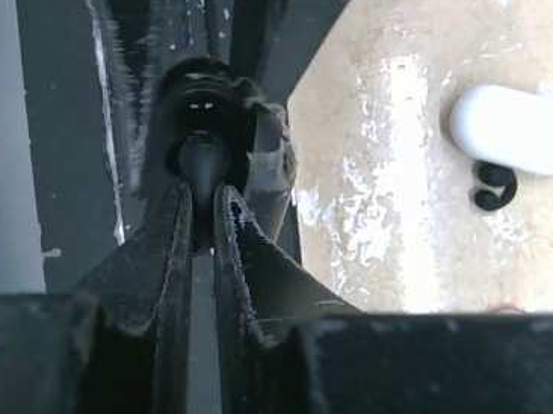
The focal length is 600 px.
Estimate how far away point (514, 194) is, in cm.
32.0
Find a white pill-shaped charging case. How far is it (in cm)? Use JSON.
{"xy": [525, 132], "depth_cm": 29.9}
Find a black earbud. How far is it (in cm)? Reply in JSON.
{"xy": [494, 174], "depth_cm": 31.5}
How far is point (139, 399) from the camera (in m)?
0.053
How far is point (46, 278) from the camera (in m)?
0.350
